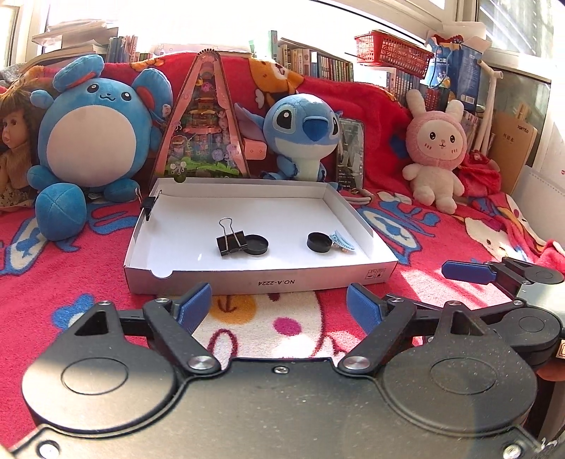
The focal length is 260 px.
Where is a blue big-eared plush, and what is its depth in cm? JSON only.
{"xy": [304, 134], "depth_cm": 43.0}
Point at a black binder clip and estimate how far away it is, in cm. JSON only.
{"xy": [230, 241], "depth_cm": 30.8}
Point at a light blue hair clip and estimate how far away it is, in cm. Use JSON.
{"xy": [341, 241], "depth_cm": 35.4}
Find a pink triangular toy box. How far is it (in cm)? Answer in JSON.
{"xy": [205, 124], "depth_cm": 40.4}
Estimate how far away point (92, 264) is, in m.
0.241
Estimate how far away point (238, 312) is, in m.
0.239
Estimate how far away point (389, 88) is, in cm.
56.8
